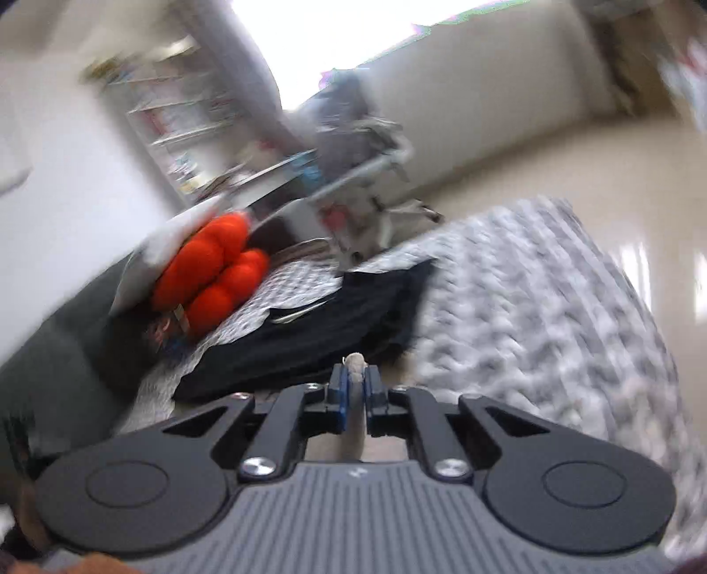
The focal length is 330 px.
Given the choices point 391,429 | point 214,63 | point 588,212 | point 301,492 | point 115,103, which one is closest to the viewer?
point 301,492

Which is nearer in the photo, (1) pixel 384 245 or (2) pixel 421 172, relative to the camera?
(1) pixel 384 245

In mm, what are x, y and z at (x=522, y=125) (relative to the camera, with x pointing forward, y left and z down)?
(1796, -1127, -1135)

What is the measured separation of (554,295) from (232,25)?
101.96 inches

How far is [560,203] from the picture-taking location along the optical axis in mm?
366

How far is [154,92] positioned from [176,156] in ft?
1.594

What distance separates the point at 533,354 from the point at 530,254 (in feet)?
0.419

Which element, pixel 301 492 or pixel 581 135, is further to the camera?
pixel 581 135

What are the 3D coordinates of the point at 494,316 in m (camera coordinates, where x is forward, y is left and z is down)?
(0.223, -0.101, 0.017)

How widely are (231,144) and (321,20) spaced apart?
1.156m

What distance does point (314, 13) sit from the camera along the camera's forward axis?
1733 mm

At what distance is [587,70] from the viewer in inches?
52.15

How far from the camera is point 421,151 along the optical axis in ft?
6.903

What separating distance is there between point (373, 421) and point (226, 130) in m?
2.433

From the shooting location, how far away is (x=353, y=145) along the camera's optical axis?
5.192 ft

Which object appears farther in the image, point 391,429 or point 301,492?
point 391,429

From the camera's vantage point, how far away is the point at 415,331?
0.257 metres

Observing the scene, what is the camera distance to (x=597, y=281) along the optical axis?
0.690 feet

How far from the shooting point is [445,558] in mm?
33

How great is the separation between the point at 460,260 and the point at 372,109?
1567mm

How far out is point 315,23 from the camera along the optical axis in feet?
5.836

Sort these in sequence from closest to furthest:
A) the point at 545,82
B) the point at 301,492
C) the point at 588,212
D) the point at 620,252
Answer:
the point at 301,492, the point at 620,252, the point at 588,212, the point at 545,82

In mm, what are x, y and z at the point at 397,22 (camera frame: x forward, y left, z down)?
(1665, -290, -1857)
